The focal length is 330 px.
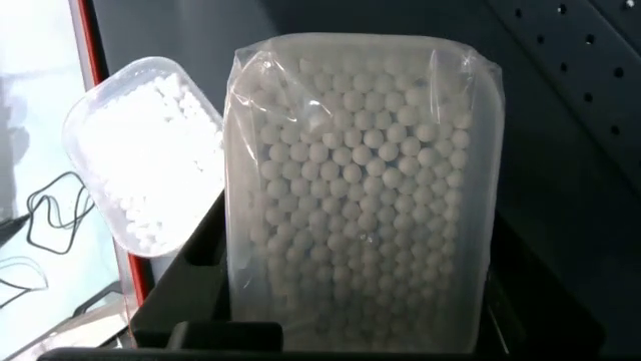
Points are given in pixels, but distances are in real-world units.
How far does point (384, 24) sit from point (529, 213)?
0.560ft

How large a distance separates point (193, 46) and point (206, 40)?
0.011m

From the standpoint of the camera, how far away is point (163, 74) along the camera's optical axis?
0.160 m

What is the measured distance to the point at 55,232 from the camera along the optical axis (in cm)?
111.0

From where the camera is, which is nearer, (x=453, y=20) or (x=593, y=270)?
(x=593, y=270)

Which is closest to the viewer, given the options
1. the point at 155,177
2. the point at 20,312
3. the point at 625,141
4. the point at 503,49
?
the point at 155,177

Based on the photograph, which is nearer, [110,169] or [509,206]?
[110,169]

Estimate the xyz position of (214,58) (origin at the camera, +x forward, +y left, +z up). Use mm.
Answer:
(260, 81, 94)

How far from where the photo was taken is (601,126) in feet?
0.612

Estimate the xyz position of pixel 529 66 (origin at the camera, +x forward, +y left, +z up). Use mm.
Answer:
(216, -138, 73)

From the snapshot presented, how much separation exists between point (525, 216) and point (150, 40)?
0.992ft

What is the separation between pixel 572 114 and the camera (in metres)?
0.202

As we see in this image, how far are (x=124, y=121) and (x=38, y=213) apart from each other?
4.340 ft

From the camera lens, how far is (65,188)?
114.2 centimetres

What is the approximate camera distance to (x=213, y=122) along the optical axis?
15.5cm

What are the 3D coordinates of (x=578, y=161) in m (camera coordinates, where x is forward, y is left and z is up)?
(0.198, -0.156, 0.010)

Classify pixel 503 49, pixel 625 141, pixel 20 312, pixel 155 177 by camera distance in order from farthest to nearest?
pixel 20 312
pixel 503 49
pixel 625 141
pixel 155 177

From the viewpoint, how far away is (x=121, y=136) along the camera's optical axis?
151 mm

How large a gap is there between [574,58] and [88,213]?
4.276 feet

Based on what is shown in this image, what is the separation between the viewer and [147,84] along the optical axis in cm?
16.0

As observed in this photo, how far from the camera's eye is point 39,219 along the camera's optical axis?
44.65 inches

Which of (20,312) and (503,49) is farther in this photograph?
(20,312)
